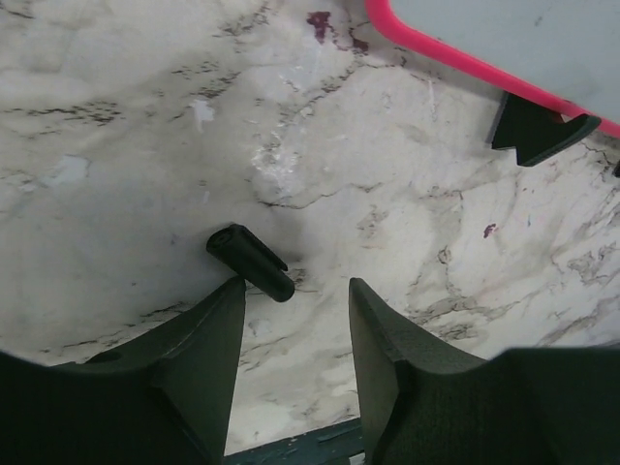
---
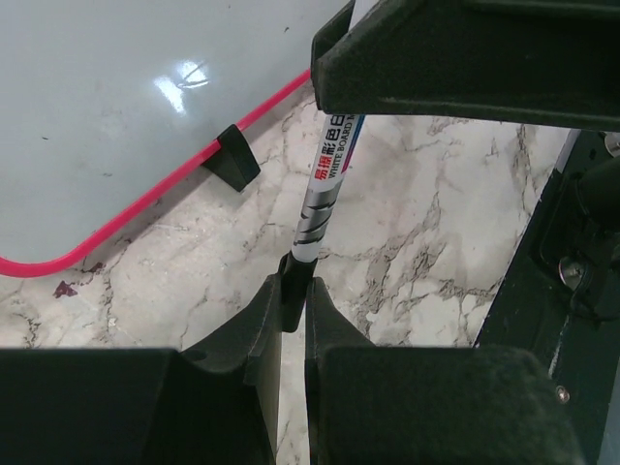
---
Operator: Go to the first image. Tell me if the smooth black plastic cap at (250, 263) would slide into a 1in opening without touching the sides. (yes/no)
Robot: yes
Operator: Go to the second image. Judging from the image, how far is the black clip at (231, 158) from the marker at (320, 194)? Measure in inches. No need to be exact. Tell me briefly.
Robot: Around 4in.
